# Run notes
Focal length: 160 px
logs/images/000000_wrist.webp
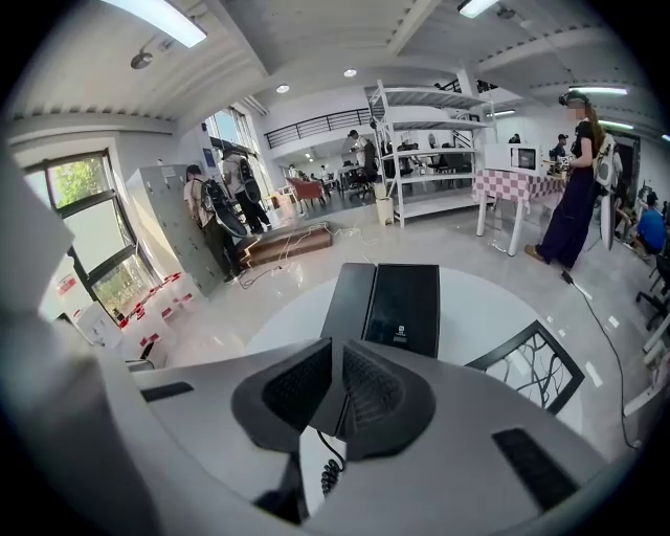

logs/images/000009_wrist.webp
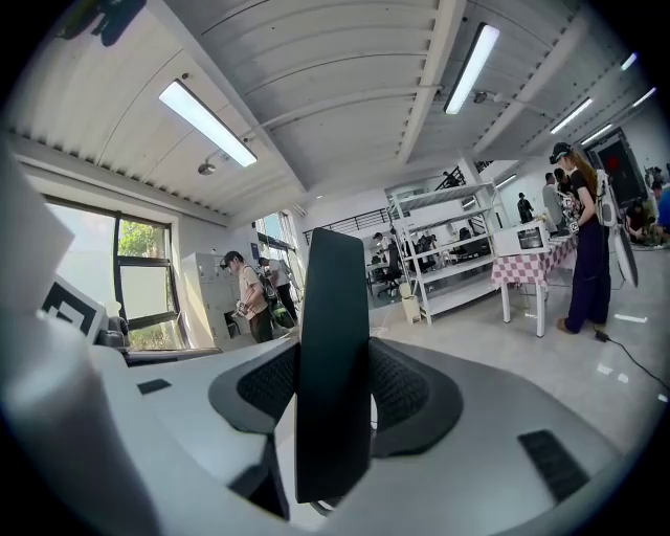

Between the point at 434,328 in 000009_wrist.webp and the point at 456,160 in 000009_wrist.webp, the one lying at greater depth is the point at 456,160 in 000009_wrist.webp.
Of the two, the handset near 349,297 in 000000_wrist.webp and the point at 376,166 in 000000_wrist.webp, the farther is the point at 376,166 in 000000_wrist.webp.
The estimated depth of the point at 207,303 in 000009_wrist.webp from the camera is one hundred seventy-seven centimetres.
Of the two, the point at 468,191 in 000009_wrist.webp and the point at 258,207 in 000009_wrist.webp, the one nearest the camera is the point at 468,191 in 000009_wrist.webp.
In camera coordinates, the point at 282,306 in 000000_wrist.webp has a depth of one hundred thirty-six centimetres.
